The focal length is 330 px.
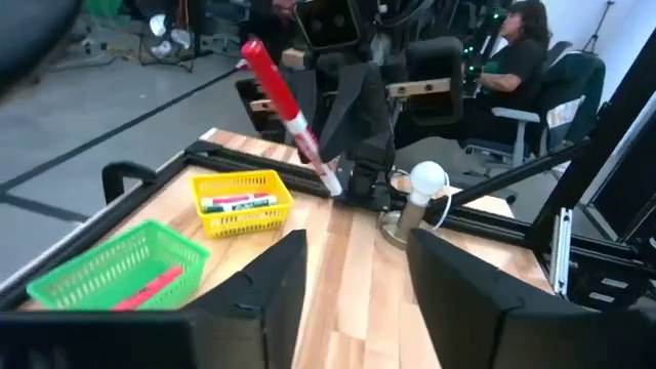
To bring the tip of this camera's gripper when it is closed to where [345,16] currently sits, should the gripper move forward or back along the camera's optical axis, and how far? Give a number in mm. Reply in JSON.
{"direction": "forward", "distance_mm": 137}

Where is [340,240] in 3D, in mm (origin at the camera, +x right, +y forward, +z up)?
(19, 580, -92)

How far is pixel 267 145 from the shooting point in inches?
32.67

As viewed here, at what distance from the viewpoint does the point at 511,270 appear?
595 millimetres

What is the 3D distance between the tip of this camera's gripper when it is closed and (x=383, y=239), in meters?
0.51

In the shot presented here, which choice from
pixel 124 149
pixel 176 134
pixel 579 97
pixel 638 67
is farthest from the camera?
pixel 176 134

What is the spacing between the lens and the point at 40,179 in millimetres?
1889

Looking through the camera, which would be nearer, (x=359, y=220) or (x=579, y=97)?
(x=359, y=220)

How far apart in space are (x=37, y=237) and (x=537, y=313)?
2.06 meters

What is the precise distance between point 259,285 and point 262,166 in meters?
0.68

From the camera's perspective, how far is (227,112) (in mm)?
3167

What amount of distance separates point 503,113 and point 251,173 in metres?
1.78

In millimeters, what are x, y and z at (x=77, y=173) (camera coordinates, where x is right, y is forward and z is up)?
(-1533, 1992, 84)

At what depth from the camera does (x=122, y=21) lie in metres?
4.52

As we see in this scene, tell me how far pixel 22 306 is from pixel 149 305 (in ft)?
0.50

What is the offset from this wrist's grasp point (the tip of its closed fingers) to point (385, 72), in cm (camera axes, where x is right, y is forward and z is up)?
(3.3, 14.6, 10.8)

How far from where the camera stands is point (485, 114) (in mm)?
2001

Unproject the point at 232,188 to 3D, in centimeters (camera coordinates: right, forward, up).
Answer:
(-17.6, 59.8, -0.1)

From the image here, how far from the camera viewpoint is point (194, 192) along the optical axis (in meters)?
0.54

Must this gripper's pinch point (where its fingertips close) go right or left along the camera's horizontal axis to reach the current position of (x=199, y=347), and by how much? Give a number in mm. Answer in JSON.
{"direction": "left", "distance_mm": 25}

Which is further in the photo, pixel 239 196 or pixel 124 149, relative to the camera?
pixel 124 149

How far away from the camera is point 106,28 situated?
438.4 centimetres

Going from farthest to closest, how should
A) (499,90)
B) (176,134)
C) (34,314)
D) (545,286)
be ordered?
(176,134), (499,90), (545,286), (34,314)

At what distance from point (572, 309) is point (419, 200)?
20.49 inches

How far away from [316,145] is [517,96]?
2151 millimetres

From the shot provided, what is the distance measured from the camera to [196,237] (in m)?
0.52

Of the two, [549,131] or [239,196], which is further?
[549,131]
